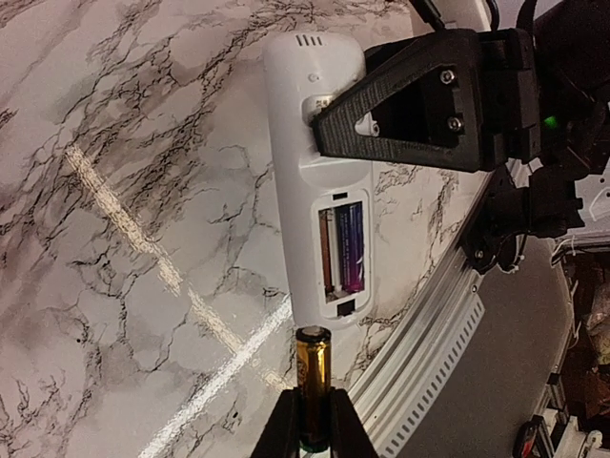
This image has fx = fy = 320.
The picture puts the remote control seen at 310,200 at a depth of 0.13 meters.
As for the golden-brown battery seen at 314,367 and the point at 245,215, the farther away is the point at 245,215.
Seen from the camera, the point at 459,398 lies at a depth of 0.37 meters.
